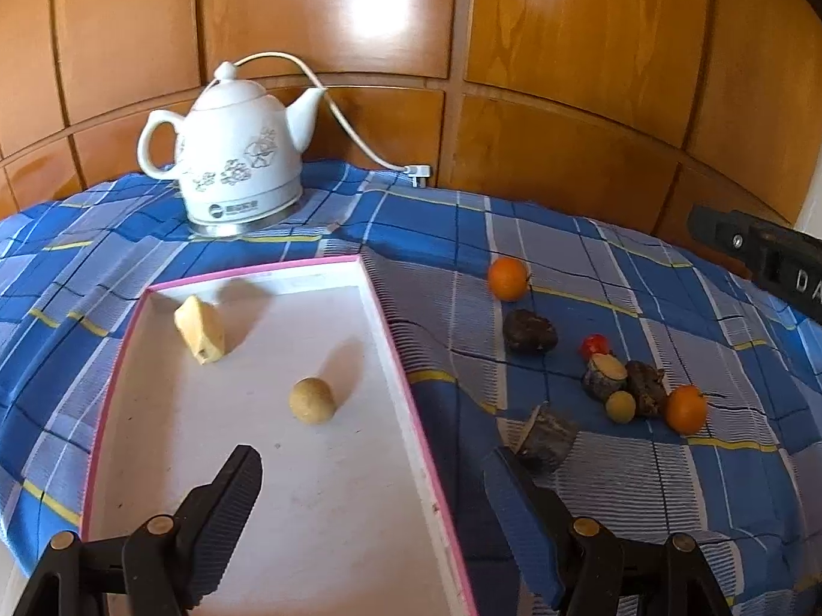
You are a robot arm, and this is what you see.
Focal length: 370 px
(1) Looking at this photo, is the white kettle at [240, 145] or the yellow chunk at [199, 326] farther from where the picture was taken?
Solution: the white kettle
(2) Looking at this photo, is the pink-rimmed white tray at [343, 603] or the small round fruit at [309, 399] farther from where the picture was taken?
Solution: the small round fruit
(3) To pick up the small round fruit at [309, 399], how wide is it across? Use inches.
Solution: 1.0 inches
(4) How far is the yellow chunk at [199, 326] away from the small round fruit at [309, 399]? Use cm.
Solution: 9.4 centimetres
